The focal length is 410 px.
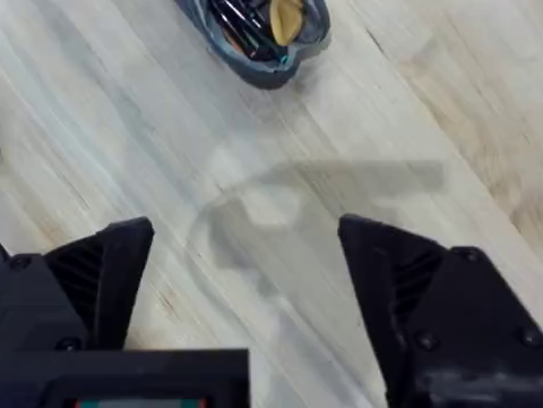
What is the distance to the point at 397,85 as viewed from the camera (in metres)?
0.41

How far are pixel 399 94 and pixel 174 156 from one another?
0.23 meters

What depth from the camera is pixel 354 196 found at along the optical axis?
428 millimetres

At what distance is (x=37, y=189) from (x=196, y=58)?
225 mm

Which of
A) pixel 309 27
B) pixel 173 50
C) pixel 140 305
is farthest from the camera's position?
pixel 140 305

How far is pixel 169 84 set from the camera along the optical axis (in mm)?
419

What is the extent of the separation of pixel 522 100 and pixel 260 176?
260mm

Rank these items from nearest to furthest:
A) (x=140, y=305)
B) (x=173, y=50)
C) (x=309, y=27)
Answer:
(x=309, y=27) → (x=173, y=50) → (x=140, y=305)

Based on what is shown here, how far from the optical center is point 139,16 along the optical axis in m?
0.41

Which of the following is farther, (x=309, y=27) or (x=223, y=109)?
(x=223, y=109)

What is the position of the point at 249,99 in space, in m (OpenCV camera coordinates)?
(-0.023, -0.107, 0.419)

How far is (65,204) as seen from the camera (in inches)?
17.30

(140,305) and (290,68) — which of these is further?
(140,305)

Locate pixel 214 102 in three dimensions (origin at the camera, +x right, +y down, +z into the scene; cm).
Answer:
(-5.9, -10.4, 42.0)

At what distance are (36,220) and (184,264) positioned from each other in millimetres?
173

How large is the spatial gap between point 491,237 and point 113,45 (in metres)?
0.43

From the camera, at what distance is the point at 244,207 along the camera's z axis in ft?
1.42

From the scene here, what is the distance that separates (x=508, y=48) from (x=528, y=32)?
22mm

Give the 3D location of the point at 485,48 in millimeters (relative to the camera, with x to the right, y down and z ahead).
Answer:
(202, -148, 405)

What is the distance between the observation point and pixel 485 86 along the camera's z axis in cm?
41.0

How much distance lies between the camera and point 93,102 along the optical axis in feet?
1.39

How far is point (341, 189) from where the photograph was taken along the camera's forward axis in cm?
42.7

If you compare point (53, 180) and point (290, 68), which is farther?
point (53, 180)
